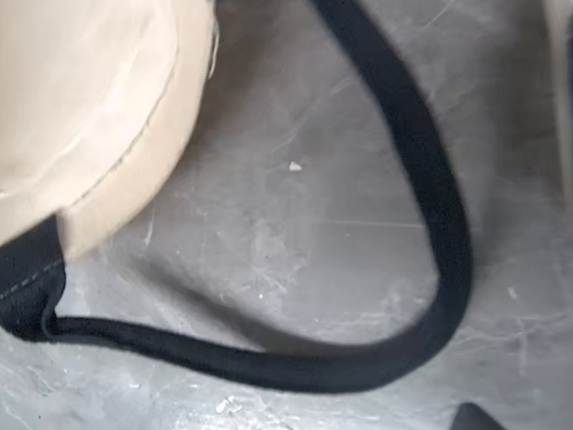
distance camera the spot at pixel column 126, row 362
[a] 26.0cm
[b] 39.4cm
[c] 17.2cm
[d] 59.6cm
a
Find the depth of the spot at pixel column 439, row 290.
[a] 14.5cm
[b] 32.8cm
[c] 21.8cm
c
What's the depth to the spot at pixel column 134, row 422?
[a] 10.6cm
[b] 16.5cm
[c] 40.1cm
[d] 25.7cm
d
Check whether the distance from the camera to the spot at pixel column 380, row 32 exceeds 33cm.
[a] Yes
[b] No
b
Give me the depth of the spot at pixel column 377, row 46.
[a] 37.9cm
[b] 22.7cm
b
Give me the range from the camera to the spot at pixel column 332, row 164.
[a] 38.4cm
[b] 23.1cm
b
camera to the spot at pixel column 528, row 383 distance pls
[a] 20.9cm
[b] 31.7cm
a
